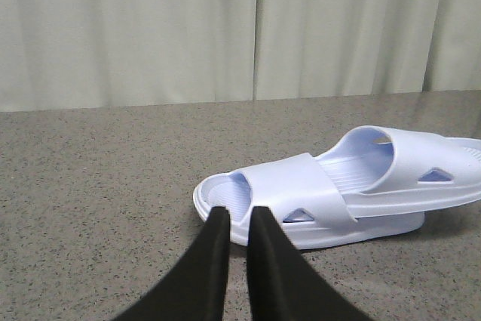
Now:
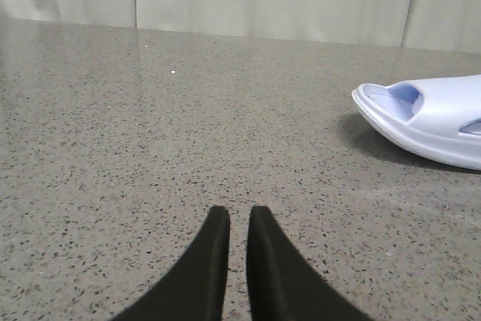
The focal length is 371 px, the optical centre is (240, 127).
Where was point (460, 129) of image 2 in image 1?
[283, 220]
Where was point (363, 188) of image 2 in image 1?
hidden
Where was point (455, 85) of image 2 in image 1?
[277, 177]
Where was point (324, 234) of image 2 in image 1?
out of view
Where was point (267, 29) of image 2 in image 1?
[124, 97]
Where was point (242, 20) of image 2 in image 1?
[95, 91]
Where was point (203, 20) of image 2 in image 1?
[50, 97]
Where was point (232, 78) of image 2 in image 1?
[82, 173]
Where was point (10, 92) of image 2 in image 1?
out of view
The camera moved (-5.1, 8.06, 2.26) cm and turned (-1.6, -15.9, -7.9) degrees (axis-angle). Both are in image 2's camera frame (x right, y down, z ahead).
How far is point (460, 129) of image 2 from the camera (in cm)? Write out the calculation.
Same point in image 1: (283, 220)
Lens distortion: small
Without the rotation = (283, 220) rotated by (1.6, 15.9, 7.9) degrees = (379, 228)
Shift in y = 228 − 129 = 99 px
Pixels from centre = 228 − 127 = 101 px
Depth = (focal length × move down − pixels from centre × move ahead) ÷ shift = (371 × 8.06 − 101 × 2.26) ÷ 99 = (2990.26 − 228.26) ÷ 99 = 2762 ÷ 99 = 27.9 cm
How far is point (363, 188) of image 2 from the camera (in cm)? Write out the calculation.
Same point in image 1: hidden, so can't triangulate
Depth ≈ 26.2 cm
